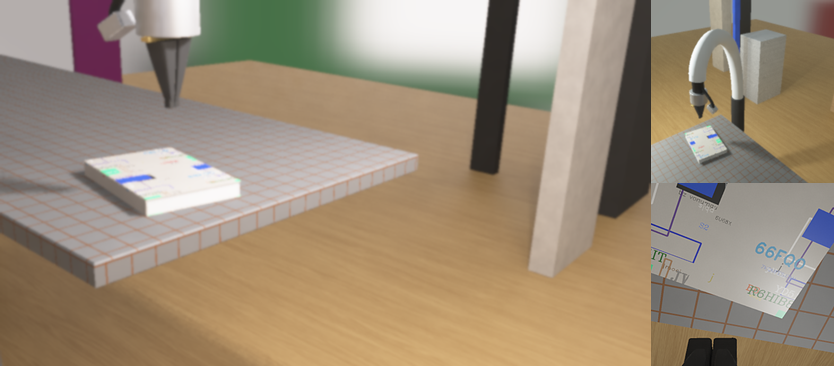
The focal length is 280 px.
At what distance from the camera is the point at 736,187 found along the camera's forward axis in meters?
0.180

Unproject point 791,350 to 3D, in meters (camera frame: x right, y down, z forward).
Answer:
(0.231, 0.361, 1.306)

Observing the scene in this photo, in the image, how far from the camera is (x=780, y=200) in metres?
0.186

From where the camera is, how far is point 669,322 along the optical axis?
267 mm

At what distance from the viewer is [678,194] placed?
18.1 cm

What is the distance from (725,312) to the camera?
26.2 cm

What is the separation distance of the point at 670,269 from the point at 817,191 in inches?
4.73

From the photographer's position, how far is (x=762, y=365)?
135.3 cm

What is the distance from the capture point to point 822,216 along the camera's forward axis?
0.192 meters

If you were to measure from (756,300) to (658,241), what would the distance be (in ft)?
0.298

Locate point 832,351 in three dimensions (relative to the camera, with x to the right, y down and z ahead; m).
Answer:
(0.095, 0.081, 0.294)

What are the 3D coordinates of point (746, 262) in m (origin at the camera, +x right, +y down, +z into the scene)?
(0.003, -0.009, 0.209)

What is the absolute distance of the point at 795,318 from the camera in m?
0.268

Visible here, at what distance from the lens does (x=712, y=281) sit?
218 mm
